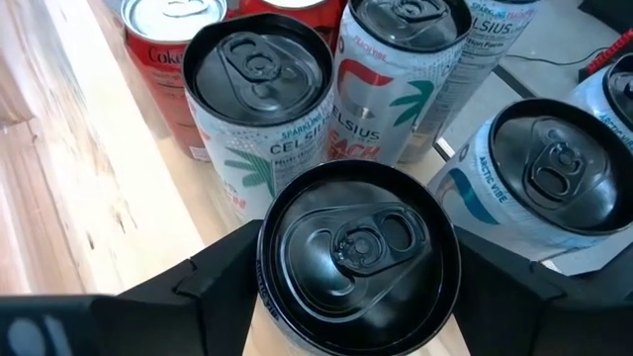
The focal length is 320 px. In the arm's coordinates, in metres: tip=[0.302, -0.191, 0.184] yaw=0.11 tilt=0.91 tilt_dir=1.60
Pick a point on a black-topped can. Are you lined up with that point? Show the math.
Black-topped can: at (359, 270)
Going straight down, the gripper lands at: (351, 234)
Offset right in the picture ~ -0.002 m
Offset up in the picture ~ -0.017 m
Picture right, in the arm's axes = (cos(yaw), sin(yaw)) = (cos(0.11), sin(0.11)) = (0.994, 0.110)
Picture up, in the arm's axes = (-sin(yaw), cos(yaw)) = (-0.110, 0.994)
Move = offset right * picture right + offset up * picture up = -0.002 * (0.994, 0.110) + (-0.017) * (-0.110, 0.994) = (0.000, -0.017) m
New position = tip + move = (0.302, -0.191) + (0.000, -0.017) = (0.302, -0.208) m
Distance to move = sqrt(0.000**2 + (-0.017)**2) = 0.017 m
Lined up (within 0.02 m)? 0.017 < 0.02, so yes
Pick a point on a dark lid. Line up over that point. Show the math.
Dark lid: at (561, 157)
Going straight down, the gripper lands at: (351, 234)
Offset right in the picture ~ 0.073 m
Offset up in the picture ~ 0.024 m
Picture right, in the arm's axes = (cos(yaw), sin(yaw)) = (cos(0.11), sin(0.11)) = (0.994, 0.110)
Picture up, in the arm's axes = (-sin(yaw), cos(yaw)) = (-0.110, 0.994)
Move = offset right * picture right + offset up * picture up = 0.073 * (0.994, 0.110) + 0.024 * (-0.110, 0.994) = (0.070, 0.032) m
New position = tip + move = (0.302, -0.191) + (0.070, 0.032) = (0.372, -0.159) m
Distance to move = sqrt(0.070**2 + 0.032**2) = 0.077 m
Lined up to begin with (within 0.02 m)? 0.077 >= 0.02, so no
